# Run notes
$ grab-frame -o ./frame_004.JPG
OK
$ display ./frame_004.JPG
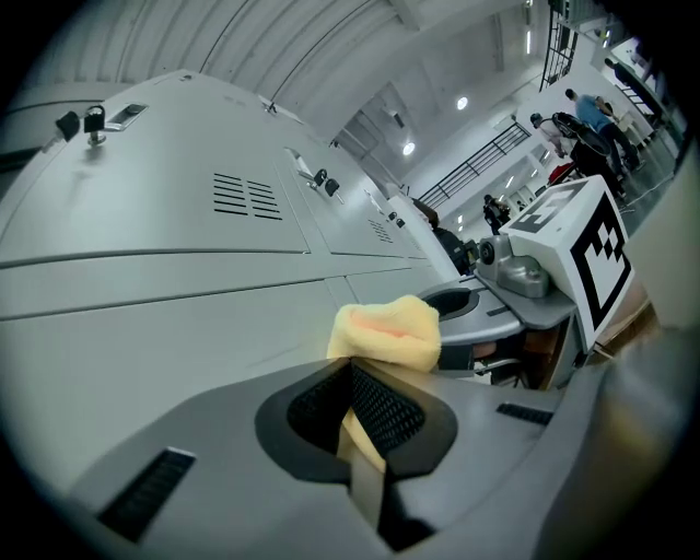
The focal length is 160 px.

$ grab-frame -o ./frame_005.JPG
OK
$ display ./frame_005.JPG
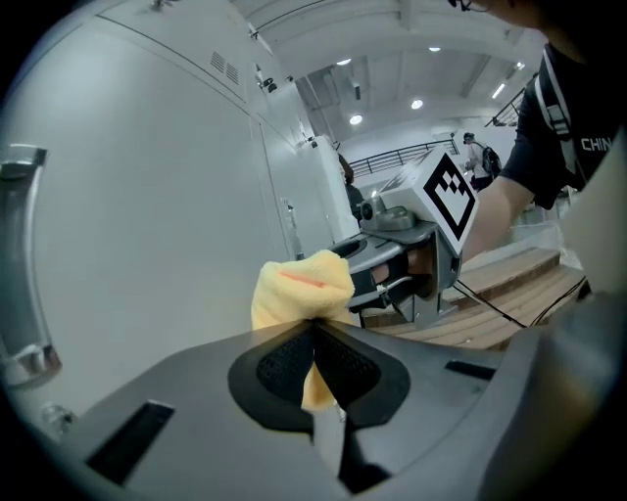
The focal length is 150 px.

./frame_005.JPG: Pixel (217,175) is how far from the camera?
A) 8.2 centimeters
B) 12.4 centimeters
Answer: B)
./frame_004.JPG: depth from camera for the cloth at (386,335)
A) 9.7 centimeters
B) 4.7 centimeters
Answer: A)
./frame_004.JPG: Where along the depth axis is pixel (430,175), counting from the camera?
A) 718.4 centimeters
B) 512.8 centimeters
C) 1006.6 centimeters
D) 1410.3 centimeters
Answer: B)
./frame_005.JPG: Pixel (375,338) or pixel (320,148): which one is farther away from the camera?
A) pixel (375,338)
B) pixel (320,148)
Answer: B)
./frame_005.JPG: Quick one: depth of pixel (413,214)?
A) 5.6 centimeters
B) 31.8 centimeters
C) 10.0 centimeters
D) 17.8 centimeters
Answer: C)
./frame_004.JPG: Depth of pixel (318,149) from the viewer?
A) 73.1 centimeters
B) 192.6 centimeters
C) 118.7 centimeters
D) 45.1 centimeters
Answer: D)
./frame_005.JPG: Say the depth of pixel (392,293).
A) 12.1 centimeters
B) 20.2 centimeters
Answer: A)
